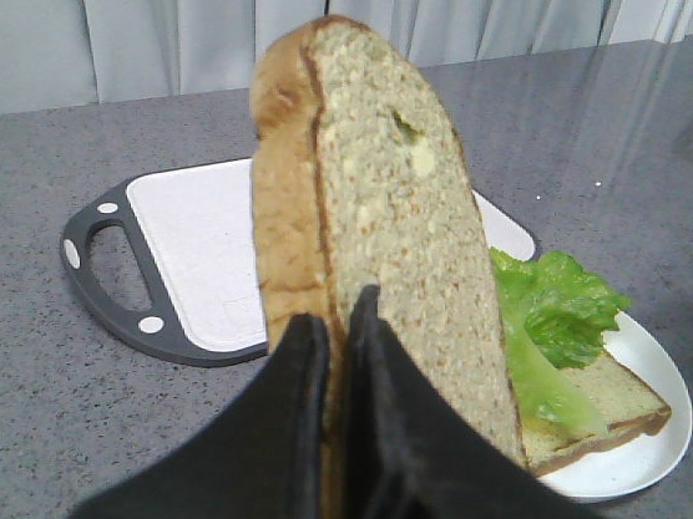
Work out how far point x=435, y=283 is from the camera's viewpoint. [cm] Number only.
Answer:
16.0
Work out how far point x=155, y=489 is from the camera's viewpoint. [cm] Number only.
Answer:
6.2
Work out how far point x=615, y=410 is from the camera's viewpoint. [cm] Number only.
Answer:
36.2
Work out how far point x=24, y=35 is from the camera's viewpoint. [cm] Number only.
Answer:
60.4
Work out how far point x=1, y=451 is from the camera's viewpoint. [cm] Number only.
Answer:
33.3
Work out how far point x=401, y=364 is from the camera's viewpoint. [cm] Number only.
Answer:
10.0
